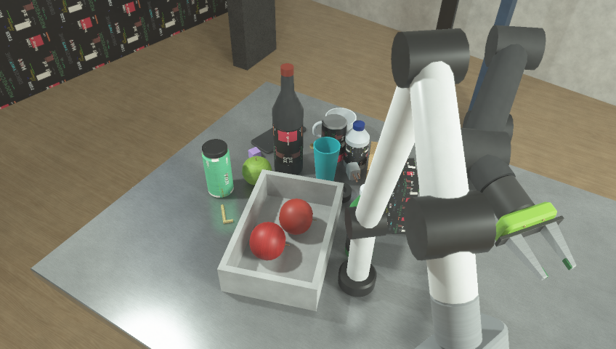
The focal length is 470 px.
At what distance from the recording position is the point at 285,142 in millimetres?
1139

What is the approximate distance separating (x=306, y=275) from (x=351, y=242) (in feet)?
0.534

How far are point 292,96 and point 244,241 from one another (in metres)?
0.347

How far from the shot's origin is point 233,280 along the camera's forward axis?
92.1 cm

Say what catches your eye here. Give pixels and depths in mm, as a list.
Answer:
- bottle (357, 145): 1179 mm
- jar (217, 168): 1083 mm
- charger (353, 171): 1185 mm

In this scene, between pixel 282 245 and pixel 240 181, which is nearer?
pixel 282 245

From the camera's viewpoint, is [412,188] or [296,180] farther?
[296,180]

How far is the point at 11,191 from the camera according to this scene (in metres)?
2.300

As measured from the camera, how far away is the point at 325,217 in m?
1.109

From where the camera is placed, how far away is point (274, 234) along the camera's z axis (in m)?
0.969

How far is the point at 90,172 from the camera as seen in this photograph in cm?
241.1

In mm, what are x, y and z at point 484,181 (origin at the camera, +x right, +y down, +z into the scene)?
(284, 11, 751)

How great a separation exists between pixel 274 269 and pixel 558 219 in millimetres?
553

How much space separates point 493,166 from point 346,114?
0.617 meters

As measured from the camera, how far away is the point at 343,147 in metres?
1.233

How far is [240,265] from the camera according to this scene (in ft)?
3.294

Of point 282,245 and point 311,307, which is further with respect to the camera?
point 282,245

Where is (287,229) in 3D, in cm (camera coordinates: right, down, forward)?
(-4.6, 12.2, 103.1)
